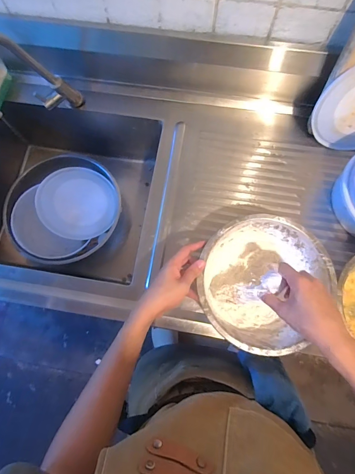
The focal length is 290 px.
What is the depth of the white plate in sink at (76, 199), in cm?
78.6
